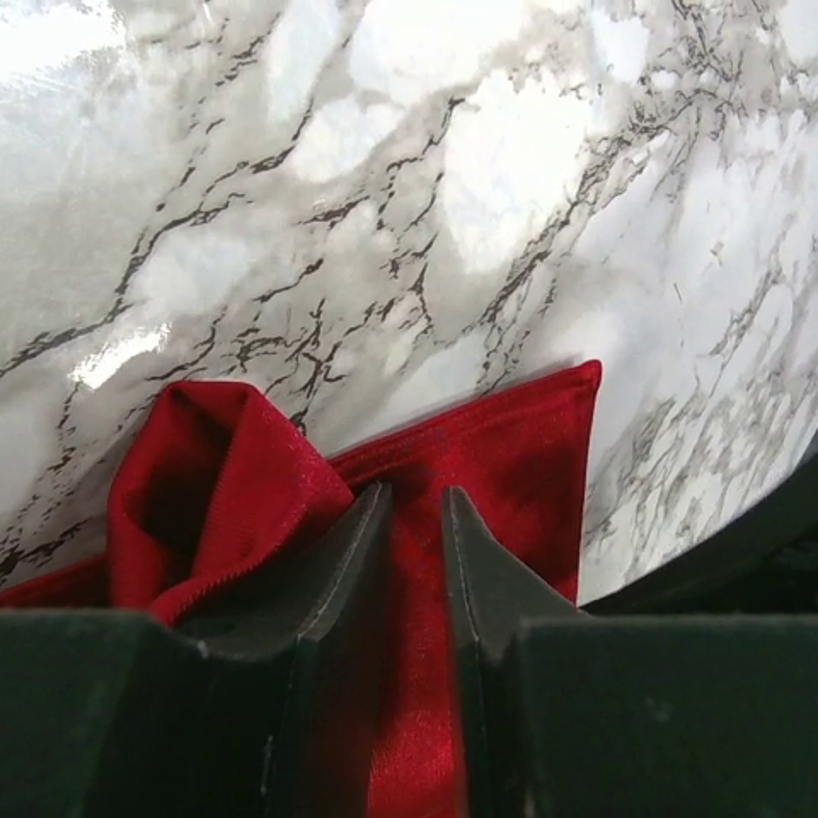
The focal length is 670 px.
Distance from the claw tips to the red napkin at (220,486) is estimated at 5 cm.
